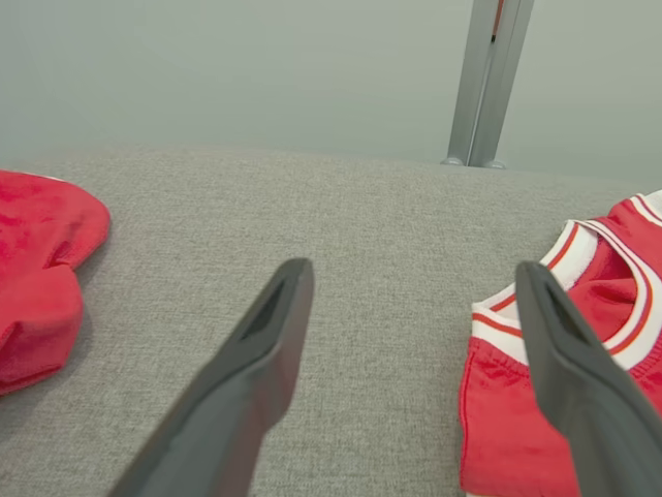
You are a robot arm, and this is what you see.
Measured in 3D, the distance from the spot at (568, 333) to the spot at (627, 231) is 0.28 m.
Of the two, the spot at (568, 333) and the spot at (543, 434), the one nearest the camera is the spot at (568, 333).
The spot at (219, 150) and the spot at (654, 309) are 0.34 m apart.
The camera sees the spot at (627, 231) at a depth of 0.31 m.
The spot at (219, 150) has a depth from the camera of 0.43 m.
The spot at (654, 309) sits 0.24 m from the camera.
